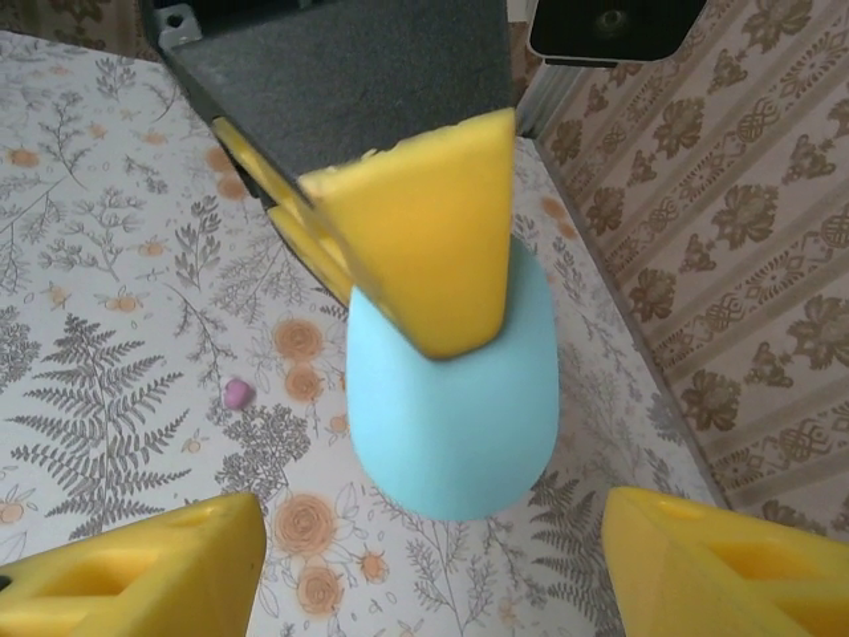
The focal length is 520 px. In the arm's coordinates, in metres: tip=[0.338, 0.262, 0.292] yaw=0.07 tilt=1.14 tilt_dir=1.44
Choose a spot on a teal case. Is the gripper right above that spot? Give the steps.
Teal case: pixel (455, 437)
Going straight down, the gripper lands at: (434, 515)
Offset right in the image ≈ -0.001 m
Offset up in the image ≈ 0.010 m
Image right, in the arm's axes = (cos(yaw), sin(yaw)) = (cos(0.07), sin(0.07)) = (0.998, 0.070)
Image up, in the arm's axes = (-sin(yaw), cos(yaw)) = (-0.070, 0.998)
Move = offset right · image right + offset up · image up = -0.001 · (0.998, 0.070) + 0.010 · (-0.070, 0.998) = (-0.002, 0.010) m
Goal = tip + move = (0.338, 0.262) + (-0.002, 0.010) = (0.336, 0.272) m
Length of the move = √((-0.002)² + 0.010²) = 0.010 m
Lined up (within 0.02 m)? 0.010 < 0.02, so yes
